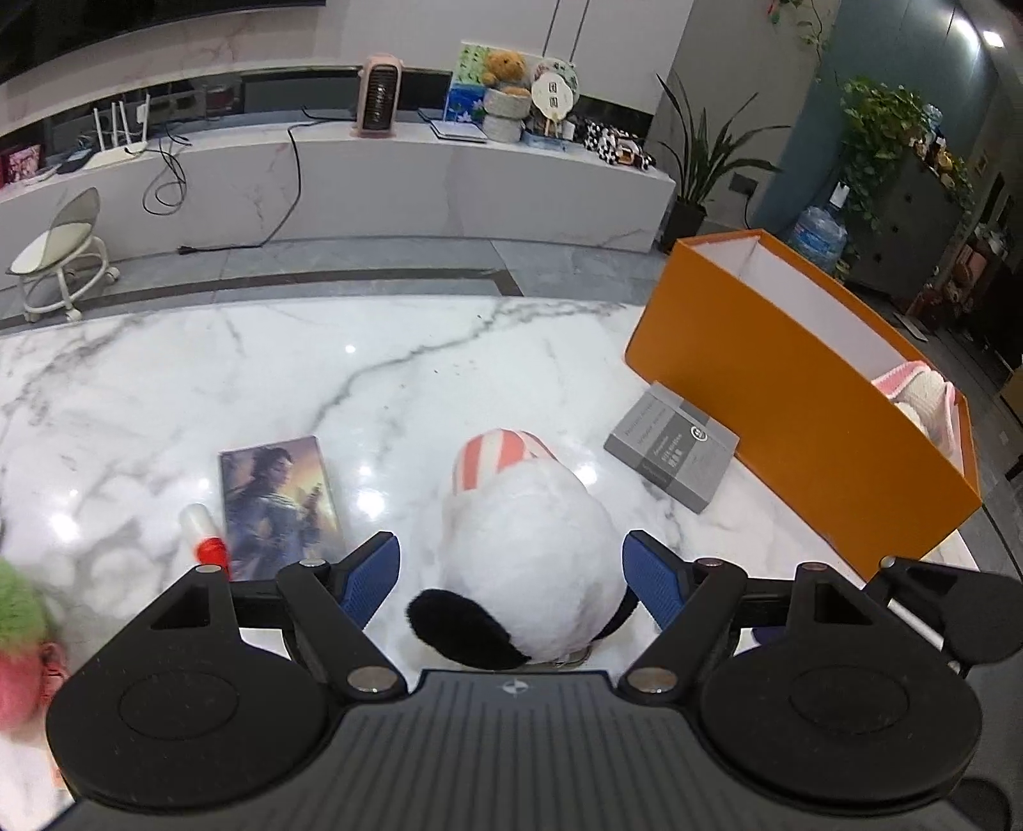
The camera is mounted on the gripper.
check: width of the grey box < 20 centimetres? True or false? -> true
Please estimate how far the orange container seen at (x=743, y=327) lies from the plush toy seen at (x=506, y=68). -> roughly 132.6 centimetres
Order the grey box and the plush toy seen at (x=506, y=68) by distance to the camera: which is closest? -> the grey box
